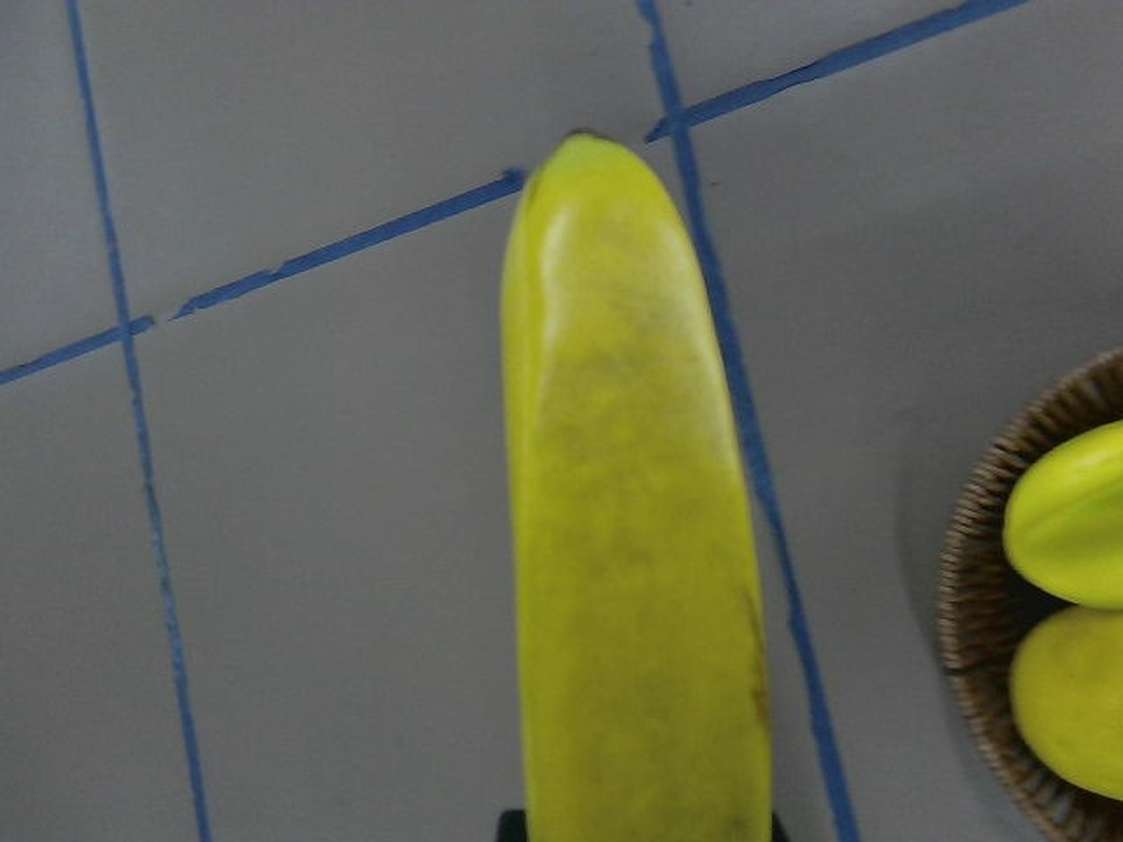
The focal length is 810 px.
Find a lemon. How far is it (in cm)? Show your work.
Location: (1065, 674)
Edges: (1066, 609), (1066, 779)
Span in pixels = 779 - 609 = 170 px
True span: about 6.1 cm
Distance from the camera = focal length * true span / span in pixels = 810 * 6.1 / 170 = 29.1 cm
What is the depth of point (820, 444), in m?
0.385
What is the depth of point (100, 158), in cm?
56.9
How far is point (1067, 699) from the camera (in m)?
0.288
